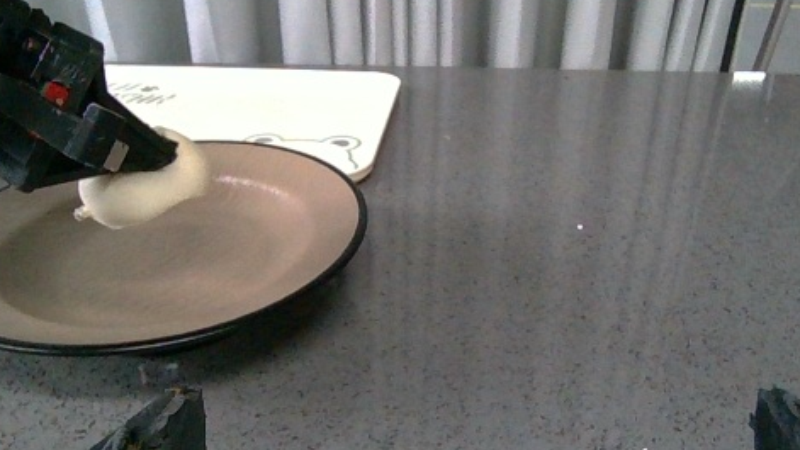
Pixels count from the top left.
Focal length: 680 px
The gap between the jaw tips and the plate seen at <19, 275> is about 0.323 m.
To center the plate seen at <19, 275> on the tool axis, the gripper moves 0.210 m left and 0.113 m down.
